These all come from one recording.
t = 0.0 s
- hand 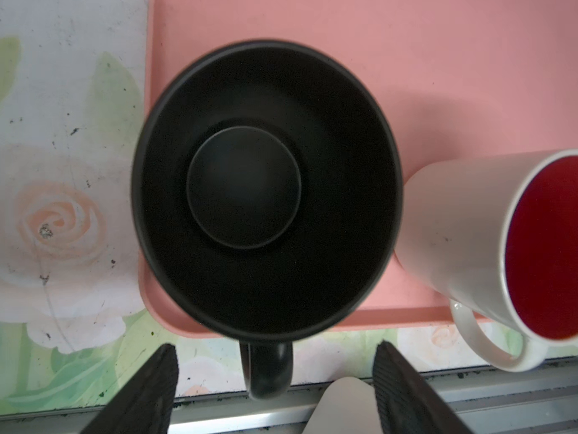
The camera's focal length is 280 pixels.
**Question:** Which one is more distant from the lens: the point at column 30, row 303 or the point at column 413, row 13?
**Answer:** the point at column 413, row 13

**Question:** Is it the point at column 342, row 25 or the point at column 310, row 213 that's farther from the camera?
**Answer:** the point at column 342, row 25

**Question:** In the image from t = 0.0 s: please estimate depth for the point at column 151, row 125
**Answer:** approx. 7.1 centimeters

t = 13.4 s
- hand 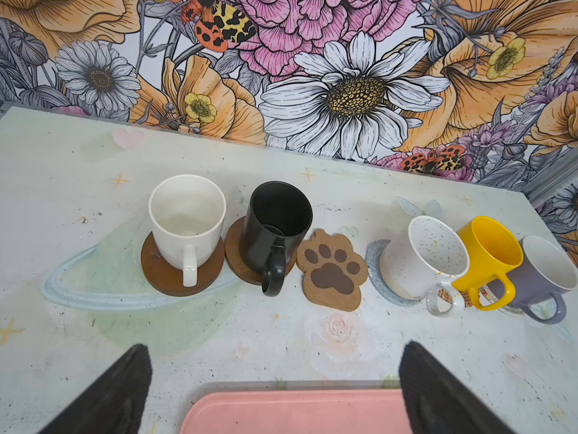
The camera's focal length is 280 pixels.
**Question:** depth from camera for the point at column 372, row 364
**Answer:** approx. 39.0 centimeters

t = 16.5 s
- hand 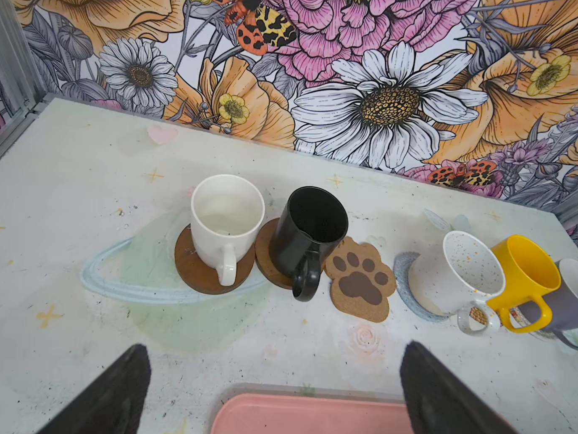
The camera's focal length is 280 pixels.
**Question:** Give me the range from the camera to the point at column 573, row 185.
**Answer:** approx. 69.2 centimeters

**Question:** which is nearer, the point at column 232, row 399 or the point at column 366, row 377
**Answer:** the point at column 232, row 399

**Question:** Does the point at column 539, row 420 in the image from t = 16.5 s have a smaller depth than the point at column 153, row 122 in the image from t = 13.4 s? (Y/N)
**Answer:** Y

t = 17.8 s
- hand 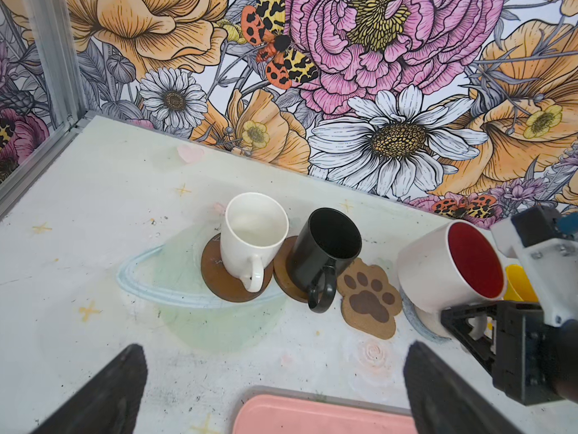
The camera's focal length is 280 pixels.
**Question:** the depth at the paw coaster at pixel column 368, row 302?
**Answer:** approx. 47.1 centimeters

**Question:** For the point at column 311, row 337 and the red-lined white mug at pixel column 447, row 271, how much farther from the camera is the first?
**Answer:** approx. 11.0 centimeters

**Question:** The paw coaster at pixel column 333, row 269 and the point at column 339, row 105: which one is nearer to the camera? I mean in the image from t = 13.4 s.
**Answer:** the paw coaster at pixel column 333, row 269

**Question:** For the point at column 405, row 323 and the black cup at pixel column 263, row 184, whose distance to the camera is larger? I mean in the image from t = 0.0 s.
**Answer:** the point at column 405, row 323

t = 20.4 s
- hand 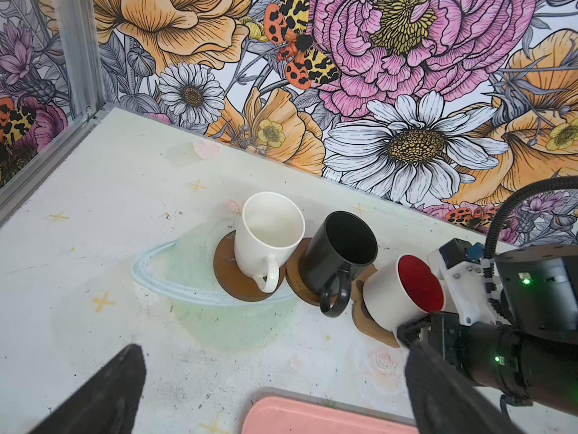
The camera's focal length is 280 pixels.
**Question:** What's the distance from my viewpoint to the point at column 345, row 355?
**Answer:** approx. 40.8 centimeters

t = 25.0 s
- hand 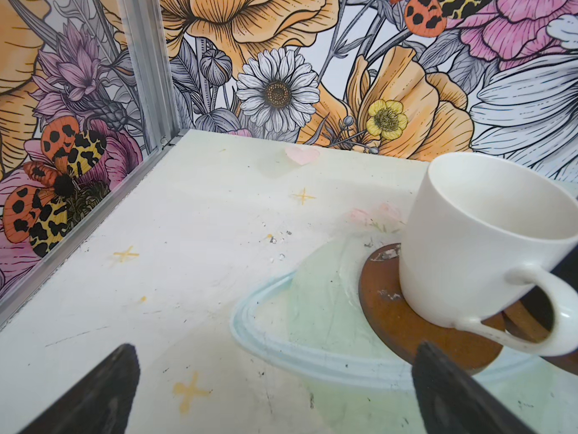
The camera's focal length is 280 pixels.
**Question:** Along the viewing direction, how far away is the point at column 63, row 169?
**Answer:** approx. 31.0 centimeters

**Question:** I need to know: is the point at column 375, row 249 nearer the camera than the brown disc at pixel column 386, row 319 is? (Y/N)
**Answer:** N

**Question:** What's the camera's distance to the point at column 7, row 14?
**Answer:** approx. 22.7 centimeters

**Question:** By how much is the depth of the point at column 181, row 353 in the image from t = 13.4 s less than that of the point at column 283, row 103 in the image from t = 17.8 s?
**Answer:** 19.8 centimeters

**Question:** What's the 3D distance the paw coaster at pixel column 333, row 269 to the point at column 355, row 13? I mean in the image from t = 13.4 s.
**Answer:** approx. 36.4 centimeters

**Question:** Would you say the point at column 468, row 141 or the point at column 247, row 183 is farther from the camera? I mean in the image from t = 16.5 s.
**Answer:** the point at column 468, row 141

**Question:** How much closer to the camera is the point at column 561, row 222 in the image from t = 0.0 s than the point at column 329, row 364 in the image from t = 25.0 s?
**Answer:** 4.0 centimeters

